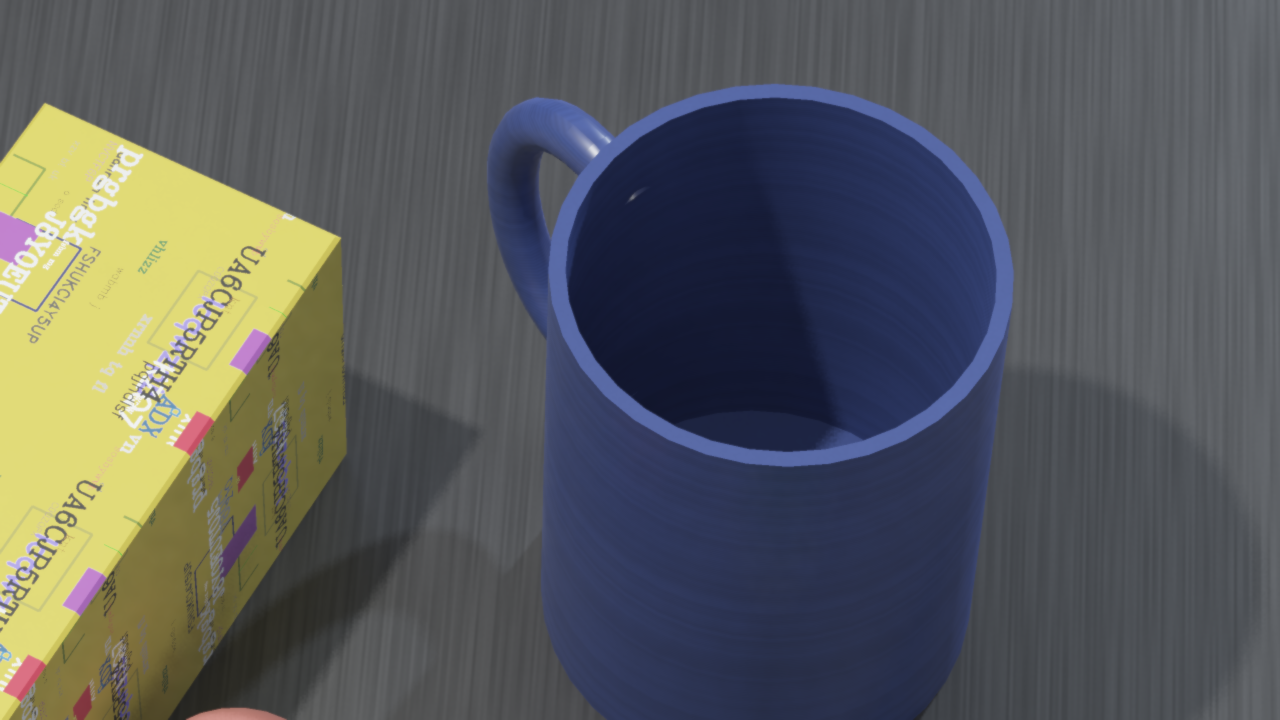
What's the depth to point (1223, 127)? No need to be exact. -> 121 centimetres
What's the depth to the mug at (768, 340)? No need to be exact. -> 114 centimetres
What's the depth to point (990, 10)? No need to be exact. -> 123 centimetres
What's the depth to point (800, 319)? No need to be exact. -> 114 centimetres
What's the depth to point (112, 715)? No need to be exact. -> 109 centimetres
